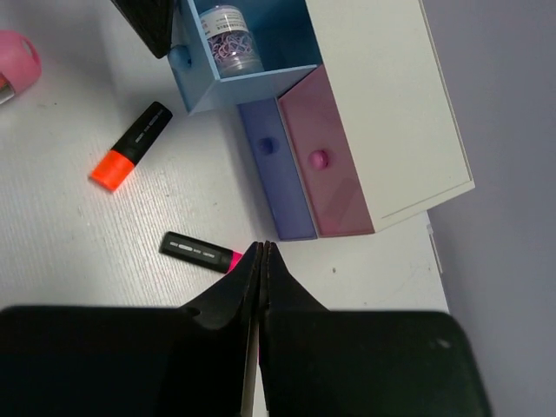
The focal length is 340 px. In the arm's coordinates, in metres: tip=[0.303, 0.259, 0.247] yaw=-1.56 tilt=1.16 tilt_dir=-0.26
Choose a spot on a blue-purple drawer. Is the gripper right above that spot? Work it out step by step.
Blue-purple drawer: pixel (267, 138)
Spot straight below the gripper: (152, 267)
Gap right in the image ≈ 0.105 m
Gap up in the image ≈ 0.146 m
Image right, in the arm's axes = (cos(yaw), sin(yaw)) = (cos(-1.56), sin(-1.56)) = (0.011, -1.000)
Image up, in the arm's axes = (-sin(yaw), cos(yaw)) = (1.000, 0.011)
Move = gap right × image right + gap up × image up = 0.105 × (0.011, -1.000) + 0.146 × (1.000, 0.011) = (0.147, -0.103) m
Goal = tip + move = (0.303, 0.259) + (0.147, -0.103) = (0.450, 0.156) m
Length of the move = √(0.147² + (-0.103)²) = 0.179 m
Lined up (within 0.02 m)? 0.179 ≥ 0.02, so no
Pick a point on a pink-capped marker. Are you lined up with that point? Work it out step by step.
Pink-capped marker: pixel (194, 251)
Spot straight below the gripper: (152, 267)
Gap right in the image ≈ 0.038 m
Gap up in the image ≈ 0.017 m
Image right, in the arm's axes = (cos(yaw), sin(yaw)) = (cos(-1.56), sin(-1.56)) = (0.011, -1.000)
Image up, in the arm's axes = (-sin(yaw), cos(yaw)) = (1.000, 0.011)
Move = gap right × image right + gap up × image up = 0.038 × (0.011, -1.000) + 0.017 × (1.000, 0.011) = (0.017, -0.038) m
Goal = tip + move = (0.303, 0.259) + (0.017, -0.038) = (0.320, 0.221) m
Length of the move = √(0.017² + (-0.038)²) = 0.042 m
Lined up (within 0.02 m)? 0.042 ≥ 0.02, so no
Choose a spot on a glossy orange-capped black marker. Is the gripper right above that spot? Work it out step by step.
Glossy orange-capped black marker: pixel (128, 151)
Spot straight below the gripper: (152, 267)
Gap right in the image ≈ -0.036 m
Gap up in the image ≈ 0.110 m
Image right, in the arm's axes = (cos(yaw), sin(yaw)) = (cos(-1.56), sin(-1.56)) = (0.011, -1.000)
Image up, in the arm's axes = (-sin(yaw), cos(yaw)) = (1.000, 0.011)
Move = gap right × image right + gap up × image up = -0.036 × (0.011, -1.000) + 0.110 × (1.000, 0.011) = (0.110, 0.037) m
Goal = tip + move = (0.303, 0.259) + (0.110, 0.037) = (0.413, 0.296) m
Length of the move = √(0.110² + 0.037²) = 0.116 m
Lined up (within 0.02 m)? 0.116 ≥ 0.02, so no
